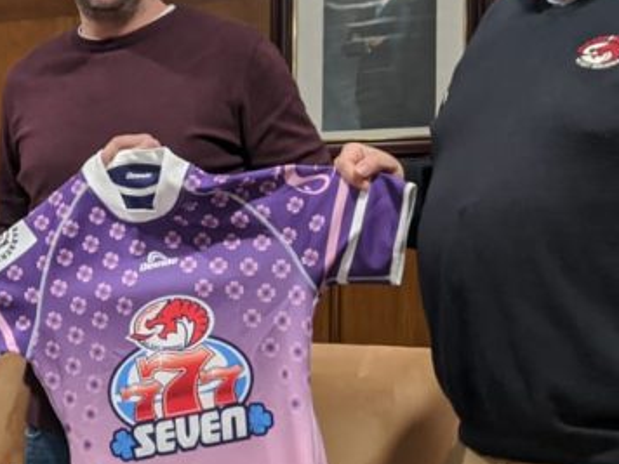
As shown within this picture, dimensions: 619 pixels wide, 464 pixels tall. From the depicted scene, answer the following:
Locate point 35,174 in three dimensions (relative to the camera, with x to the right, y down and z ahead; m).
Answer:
(-0.44, -0.09, 2.25)

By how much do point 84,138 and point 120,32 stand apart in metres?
0.19

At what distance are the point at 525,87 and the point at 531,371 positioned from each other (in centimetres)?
37

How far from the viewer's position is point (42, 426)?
220cm

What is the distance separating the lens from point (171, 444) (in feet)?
6.93

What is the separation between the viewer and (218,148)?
87.3 inches

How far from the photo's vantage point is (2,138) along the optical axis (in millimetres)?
2407

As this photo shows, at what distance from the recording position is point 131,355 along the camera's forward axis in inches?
84.2

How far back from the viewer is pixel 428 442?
3074 mm

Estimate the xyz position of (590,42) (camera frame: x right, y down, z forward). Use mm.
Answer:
(356, -245, 1928)

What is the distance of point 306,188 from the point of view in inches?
84.9

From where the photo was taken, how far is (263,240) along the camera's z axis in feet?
7.13

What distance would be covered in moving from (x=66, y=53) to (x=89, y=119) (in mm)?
149

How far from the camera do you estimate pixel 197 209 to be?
2.16 m

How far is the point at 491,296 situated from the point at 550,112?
248 mm

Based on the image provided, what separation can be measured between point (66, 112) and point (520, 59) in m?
0.71

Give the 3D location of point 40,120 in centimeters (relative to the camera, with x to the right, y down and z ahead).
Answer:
(-43, -18, 226)
